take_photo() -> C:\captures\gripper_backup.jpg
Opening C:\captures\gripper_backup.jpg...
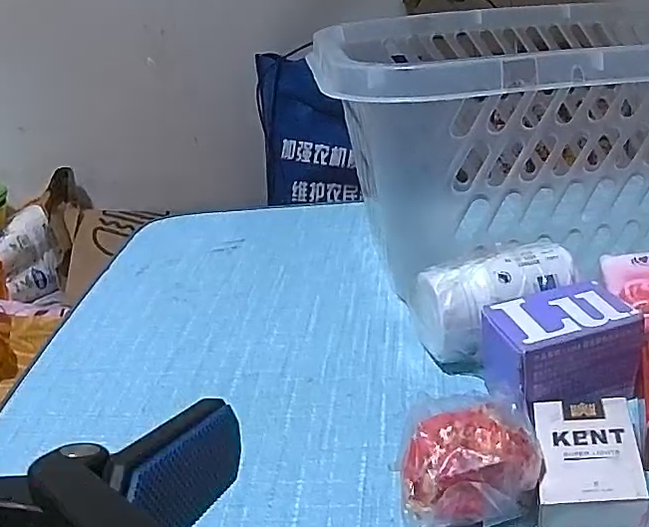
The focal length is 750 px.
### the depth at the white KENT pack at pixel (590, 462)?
Approx. 232 mm

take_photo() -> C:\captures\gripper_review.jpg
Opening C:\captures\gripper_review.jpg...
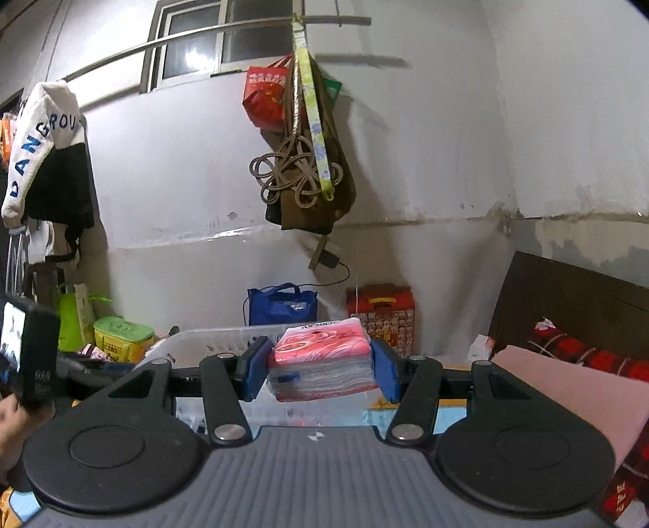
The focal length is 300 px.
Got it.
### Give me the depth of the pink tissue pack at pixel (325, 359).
Approx. 118 mm

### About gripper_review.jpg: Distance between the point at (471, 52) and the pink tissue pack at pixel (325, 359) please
Approx. 1504 mm

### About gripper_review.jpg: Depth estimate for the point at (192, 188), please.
Approx. 1075 mm

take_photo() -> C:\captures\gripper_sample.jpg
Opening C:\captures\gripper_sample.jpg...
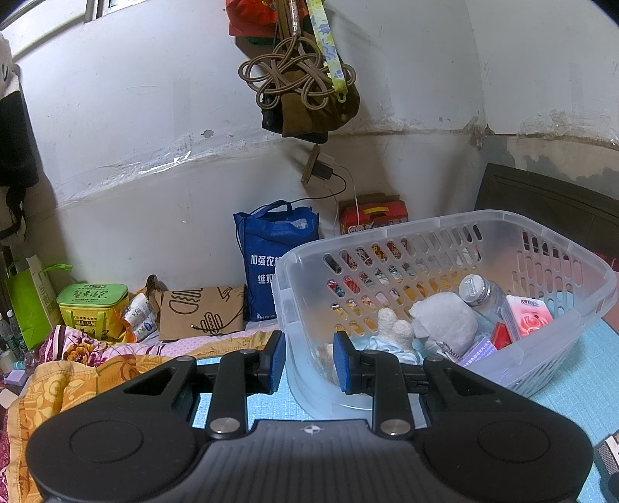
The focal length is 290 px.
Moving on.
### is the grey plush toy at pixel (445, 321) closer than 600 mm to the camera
Yes

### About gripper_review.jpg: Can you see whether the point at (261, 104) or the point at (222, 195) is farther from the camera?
The point at (222, 195)

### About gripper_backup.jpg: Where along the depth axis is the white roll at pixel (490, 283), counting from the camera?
Approx. 313 mm

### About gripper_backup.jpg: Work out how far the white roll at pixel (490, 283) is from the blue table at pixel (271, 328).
Approx. 122 mm

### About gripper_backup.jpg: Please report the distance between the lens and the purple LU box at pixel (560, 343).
Approx. 265 mm

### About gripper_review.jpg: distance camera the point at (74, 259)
Approx. 1014 mm

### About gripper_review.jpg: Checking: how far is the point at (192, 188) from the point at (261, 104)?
Approx. 434 mm

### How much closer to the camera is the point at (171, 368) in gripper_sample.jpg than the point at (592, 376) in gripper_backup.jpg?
185 mm

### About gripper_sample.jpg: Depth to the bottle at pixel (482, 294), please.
Approx. 245 mm

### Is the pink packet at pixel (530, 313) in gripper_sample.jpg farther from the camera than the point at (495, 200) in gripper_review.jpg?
No

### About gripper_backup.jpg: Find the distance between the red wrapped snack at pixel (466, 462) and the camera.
Approx. 225 mm

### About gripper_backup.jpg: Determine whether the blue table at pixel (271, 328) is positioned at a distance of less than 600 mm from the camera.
Yes

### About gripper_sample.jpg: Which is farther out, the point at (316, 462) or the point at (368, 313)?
The point at (368, 313)

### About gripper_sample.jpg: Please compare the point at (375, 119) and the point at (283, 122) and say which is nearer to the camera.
The point at (283, 122)

